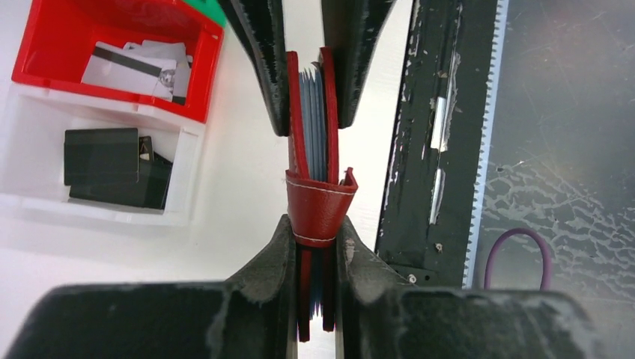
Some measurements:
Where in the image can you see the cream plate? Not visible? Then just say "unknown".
unknown
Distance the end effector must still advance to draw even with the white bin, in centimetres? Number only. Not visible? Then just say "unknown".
18.9
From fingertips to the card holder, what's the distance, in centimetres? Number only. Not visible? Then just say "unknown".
4.6
